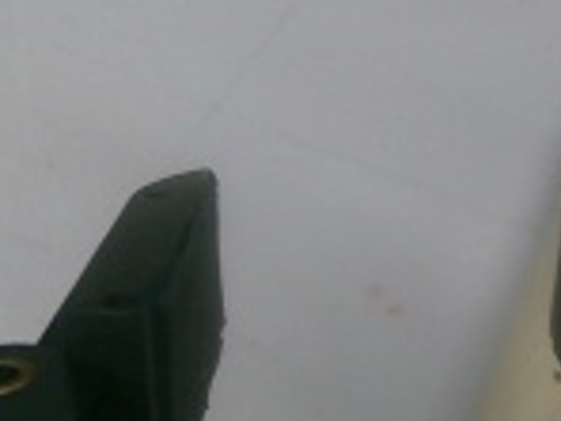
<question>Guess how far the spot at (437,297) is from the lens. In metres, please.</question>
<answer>About 0.18 metres</answer>
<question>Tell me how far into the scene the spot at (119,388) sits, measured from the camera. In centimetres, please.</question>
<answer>About 7 centimetres</answer>
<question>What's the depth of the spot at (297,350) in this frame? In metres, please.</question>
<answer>About 0.18 metres</answer>
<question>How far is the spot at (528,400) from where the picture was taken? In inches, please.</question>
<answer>About 7 inches</answer>
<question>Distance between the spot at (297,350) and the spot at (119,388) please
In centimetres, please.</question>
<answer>About 11 centimetres</answer>
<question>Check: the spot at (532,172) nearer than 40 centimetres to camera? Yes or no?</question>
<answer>Yes</answer>
